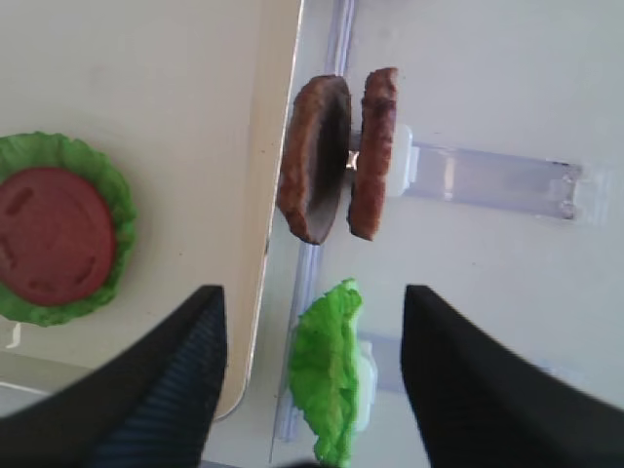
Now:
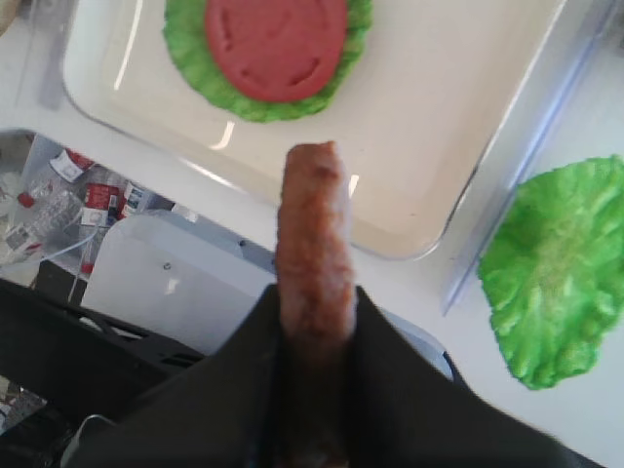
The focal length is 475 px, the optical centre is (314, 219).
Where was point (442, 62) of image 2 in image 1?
[212, 229]
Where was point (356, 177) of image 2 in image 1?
hidden
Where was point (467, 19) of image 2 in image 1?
[221, 191]
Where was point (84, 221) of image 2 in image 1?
out of view
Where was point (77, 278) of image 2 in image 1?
out of view
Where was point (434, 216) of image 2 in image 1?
[246, 361]
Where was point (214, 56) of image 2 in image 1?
[0, 276]
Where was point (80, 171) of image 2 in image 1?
out of view
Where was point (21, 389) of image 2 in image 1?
out of view
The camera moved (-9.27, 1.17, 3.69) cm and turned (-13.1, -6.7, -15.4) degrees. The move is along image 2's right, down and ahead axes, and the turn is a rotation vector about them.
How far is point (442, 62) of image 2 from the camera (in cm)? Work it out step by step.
Same point in image 1: (212, 229)
Lens distortion: small
Corrected for the turn = (212, 229) rotated by (13.1, 6.7, 15.4) degrees = (282, 100)
Disparity in x = 282 - 442 = -160 px
Pixels from centre = 282 - 314 = -32 px
Depth = (focal length * move right - pixels from centre * move ahead) / disparity = (475 * (-9.27) - (-32) * 3.69) / (-160) = (-4403.25 - (-118.08)) / (-160) = -4285.17 / (-160) = 26.8 cm
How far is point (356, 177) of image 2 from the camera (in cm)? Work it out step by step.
Same point in image 1: hidden, so can't triangulate
Depth by eye: about 29.3 cm
